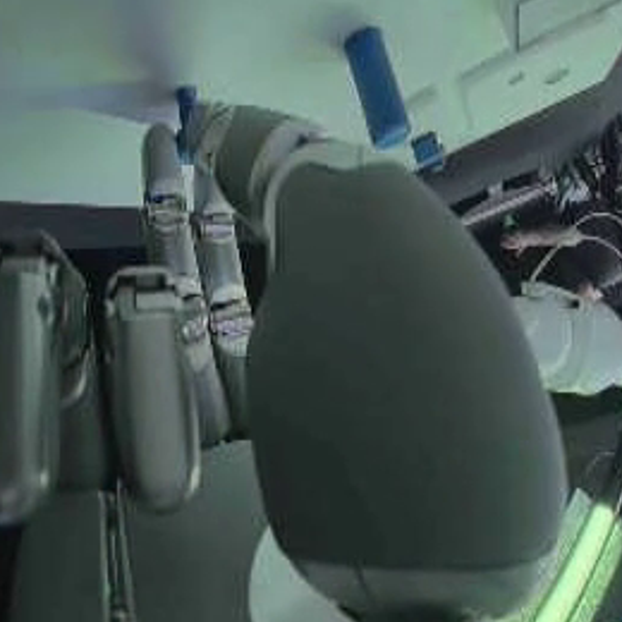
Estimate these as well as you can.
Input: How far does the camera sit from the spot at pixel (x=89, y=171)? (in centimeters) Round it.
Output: 15 cm
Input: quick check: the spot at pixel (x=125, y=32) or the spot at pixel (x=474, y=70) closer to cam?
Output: The spot at pixel (x=125, y=32)
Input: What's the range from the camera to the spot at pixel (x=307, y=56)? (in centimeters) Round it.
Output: 12 cm
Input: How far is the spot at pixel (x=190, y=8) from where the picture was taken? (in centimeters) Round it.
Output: 8 cm
